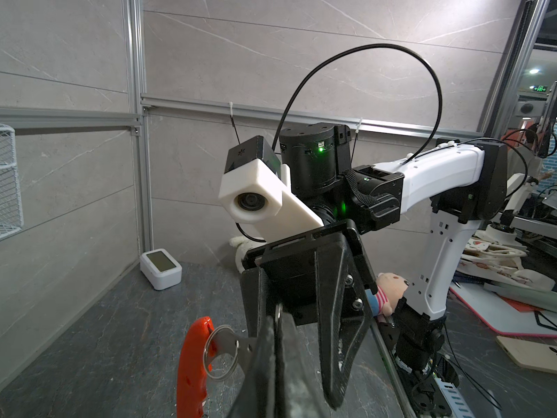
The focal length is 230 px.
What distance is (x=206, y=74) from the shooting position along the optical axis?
25.86 inches

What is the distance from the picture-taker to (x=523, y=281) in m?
0.785

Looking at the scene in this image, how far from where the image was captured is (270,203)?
0.156 meters

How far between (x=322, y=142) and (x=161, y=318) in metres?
0.565

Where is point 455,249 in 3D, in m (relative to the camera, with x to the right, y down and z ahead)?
(0.317, 0.067, 0.423)

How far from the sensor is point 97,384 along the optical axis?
433 mm

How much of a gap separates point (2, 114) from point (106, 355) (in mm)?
434

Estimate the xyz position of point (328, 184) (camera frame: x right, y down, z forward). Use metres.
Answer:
(0.053, -0.025, 0.246)

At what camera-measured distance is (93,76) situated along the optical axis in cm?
52.8

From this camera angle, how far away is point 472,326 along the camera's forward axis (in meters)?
0.673

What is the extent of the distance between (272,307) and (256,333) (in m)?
0.030

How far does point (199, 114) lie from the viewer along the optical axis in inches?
27.24

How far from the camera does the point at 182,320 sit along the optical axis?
579mm

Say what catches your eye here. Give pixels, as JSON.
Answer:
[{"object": "red bar", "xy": [191, 365]}, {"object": "small ring", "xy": [221, 353]}]

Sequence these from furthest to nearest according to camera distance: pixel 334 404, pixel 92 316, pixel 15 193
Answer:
pixel 92 316
pixel 15 193
pixel 334 404

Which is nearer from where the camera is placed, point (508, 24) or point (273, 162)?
point (273, 162)

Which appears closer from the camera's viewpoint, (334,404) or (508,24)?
(334,404)

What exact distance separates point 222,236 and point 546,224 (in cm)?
94.3
